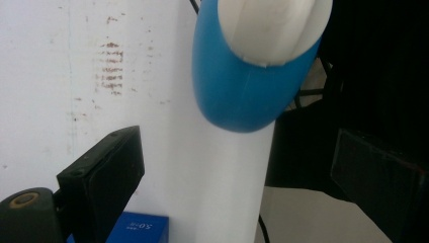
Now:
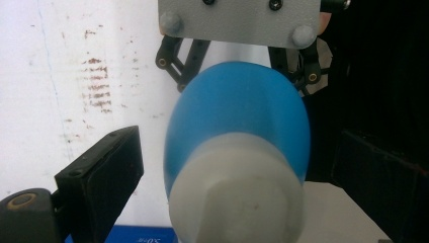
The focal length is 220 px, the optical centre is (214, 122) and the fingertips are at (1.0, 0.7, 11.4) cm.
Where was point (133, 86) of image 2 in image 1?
[145, 72]
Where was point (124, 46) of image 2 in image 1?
[142, 34]
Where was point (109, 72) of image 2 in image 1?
[125, 57]
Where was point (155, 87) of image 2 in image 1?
[166, 75]
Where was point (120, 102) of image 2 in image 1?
[131, 86]
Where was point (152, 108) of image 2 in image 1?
[160, 95]
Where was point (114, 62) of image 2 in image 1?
[131, 48]
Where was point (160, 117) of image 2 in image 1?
[166, 104]
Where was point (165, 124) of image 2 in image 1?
[171, 111]
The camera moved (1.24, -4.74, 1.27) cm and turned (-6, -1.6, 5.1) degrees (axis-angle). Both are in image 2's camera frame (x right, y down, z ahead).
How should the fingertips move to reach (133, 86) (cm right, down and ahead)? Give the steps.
Same point in image 1: (145, 72)
Lens distortion: small
Corrected for the turn = (145, 72) rotated by (6, 1.6, -5.1) degrees = (145, 54)
Parallax in y = 54 − 86 = -32 px
Pixels from centre = 54 − 122 = -68 px
Depth = (focal length × move down − pixels from centre × move ahead) ÷ parallax = (220 × (-4.74) − (-68) × 1.27) ÷ (-32) = (-1042.8 − (-86.36)) ÷ (-32) = -956.44 ÷ (-32) = 29.9 cm
Right of the camera = (x − centre x) × depth ÷ focal length = (133 − 214) × 29.9 ÷ 220 = -11.0 cm
Down from the camera = (y − centre y) × depth ÷ focal length = (86 − 122) × 29.9 ÷ 220 = -4.9 cm
Offset = (right, down, depth) − fingertips = (-11.0, -4.9, 29.9) − (1.0, 0.7, 11.4) = (-12.0, -5.6, 18.5) cm
Between the fingers? no
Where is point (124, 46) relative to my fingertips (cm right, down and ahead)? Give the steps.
Same point in image 1: (142, 34)
Lens distortion: small
Corrected for the turn = (142, 34) rotated by (6, 1.6, -5.1) degrees = (137, 14)
Parallax in y = 14 − 46 = -32 px
Pixels from centre = 14 − 122 = -108 px
Depth = (focal length × move down − pixels from centre × move ahead) ÷ parallax = (220 × (-4.74) − (-108) × 1.27) ÷ (-32) = (-1042.8 − (-137.16)) ÷ (-32) = -905.64 ÷ (-32) = 28.3 cm
Right of the camera = (x − centre x) × depth ÷ focal length = (124 − 214) × 28.3 ÷ 220 = -11.6 cm
Down from the camera = (y − centre y) × depth ÷ focal length = (46 − 122) × 28.3 ÷ 220 = -9.8 cm
Offset = (right, down, depth) − fingertips = (-11.6, -9.8, 28.3) − (1.0, 0.7, 11.4) = (-12.6, -10.5, 16.9) cm
Between the fingers? no
